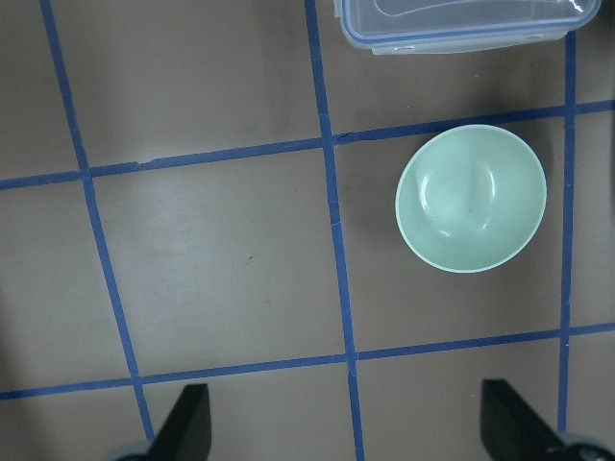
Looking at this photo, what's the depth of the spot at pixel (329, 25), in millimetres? 414 mm
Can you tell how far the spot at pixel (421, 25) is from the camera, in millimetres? 345 mm
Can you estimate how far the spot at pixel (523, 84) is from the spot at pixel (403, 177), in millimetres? 157 mm
